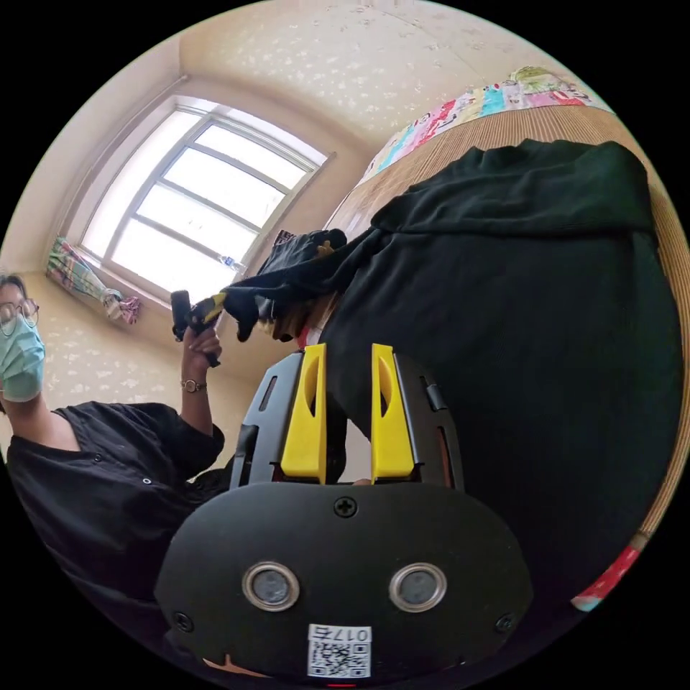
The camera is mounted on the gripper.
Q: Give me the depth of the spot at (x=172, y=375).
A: 4.2 ft
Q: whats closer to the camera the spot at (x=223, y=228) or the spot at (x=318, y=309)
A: The spot at (x=318, y=309)
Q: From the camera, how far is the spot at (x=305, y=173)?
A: 5.3 ft
